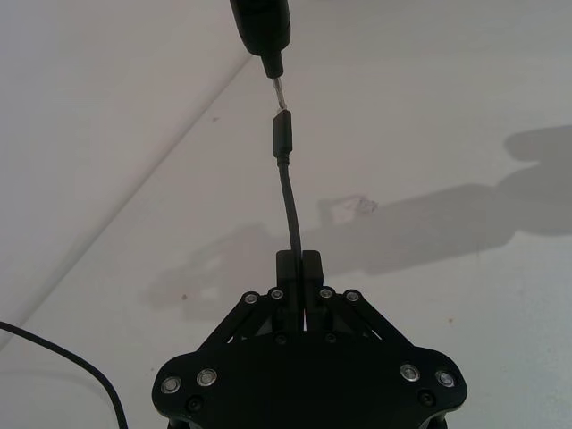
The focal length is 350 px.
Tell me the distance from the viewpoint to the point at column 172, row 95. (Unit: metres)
It's about 0.52 metres away.
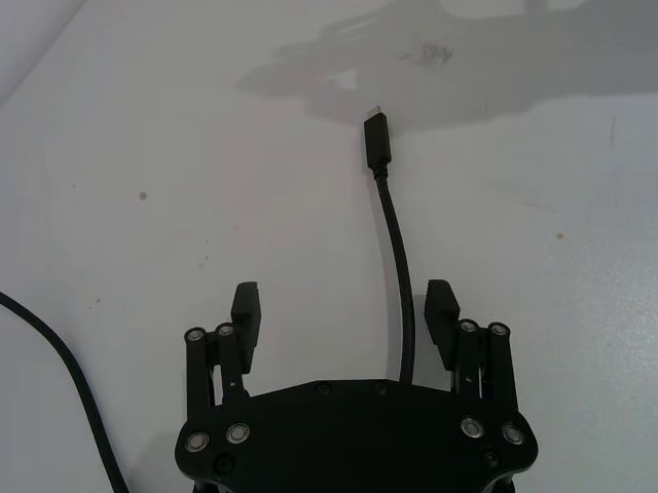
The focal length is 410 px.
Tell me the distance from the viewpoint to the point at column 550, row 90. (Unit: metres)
It's about 0.20 metres away.
